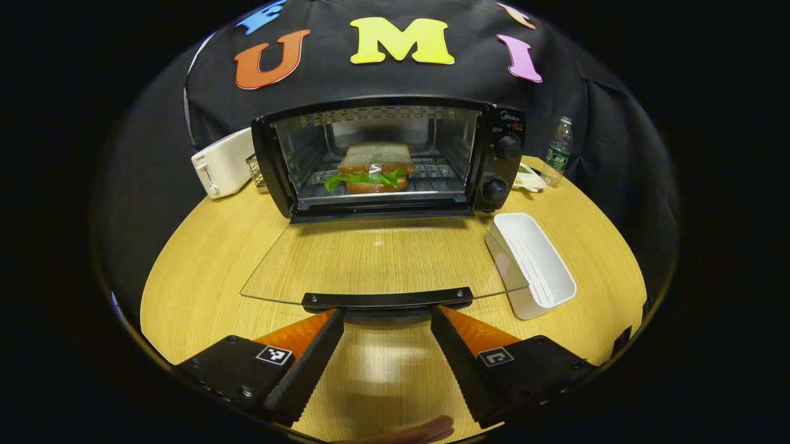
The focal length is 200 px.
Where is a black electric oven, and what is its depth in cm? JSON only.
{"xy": [470, 167], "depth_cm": 22.3}
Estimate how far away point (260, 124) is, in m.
0.159
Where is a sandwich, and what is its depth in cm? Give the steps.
Position in the image: (377, 165)
Edges: (337, 168), (413, 168)
Size in pixels = 413 - 337 = 76 px
Physical size: about 10.2 cm
Depth = focal length * physical size / size in pixels = 200 * 10.2 / 76 = 26.8 cm
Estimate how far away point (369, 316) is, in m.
0.145
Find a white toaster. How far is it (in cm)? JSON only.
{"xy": [229, 176], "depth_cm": 34.2}
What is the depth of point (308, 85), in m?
0.428
